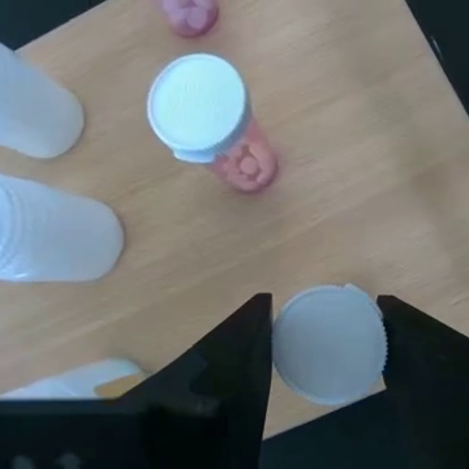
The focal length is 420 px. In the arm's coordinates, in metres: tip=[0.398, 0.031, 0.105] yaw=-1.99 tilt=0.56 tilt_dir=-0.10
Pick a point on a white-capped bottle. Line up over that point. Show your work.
White-capped bottle: pixel (326, 341)
Spot straight below the gripper: (326, 311)
Error right in the image ≈ 0.001 m
Error up in the image ≈ -0.007 m
Image right, in the arm's axes = (cos(yaw), sin(yaw)) = (cos(-1.99), sin(-1.99)) = (-0.407, -0.913)
Image up, in the arm's axes = (-sin(yaw), cos(yaw)) = (0.913, -0.407)
Move = error right · image right + error up · image up = 0.001 · (-0.407, -0.913) + (-0.007) · (0.913, -0.407) = (-0.007, 0.002) m
Goal = tip + move = (0.398, 0.031) + (-0.007, 0.002) = (0.391, 0.033) m
Distance to move = √((-0.007)² + 0.002²) = 0.007 m
Lined up before moving (within 0.02 m)? 0.007 < 0.02, so yes
